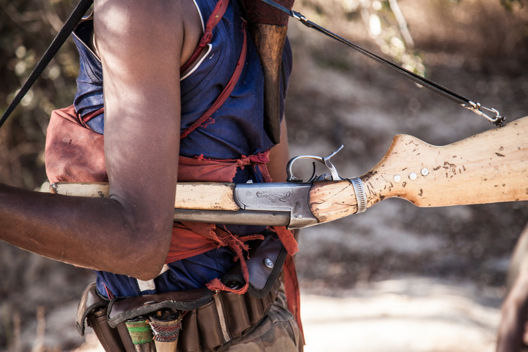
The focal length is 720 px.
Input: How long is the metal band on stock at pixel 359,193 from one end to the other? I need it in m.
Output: 0.045
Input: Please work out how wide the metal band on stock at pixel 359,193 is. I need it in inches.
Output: 0.4
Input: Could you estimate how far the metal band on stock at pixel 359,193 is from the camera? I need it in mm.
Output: 919
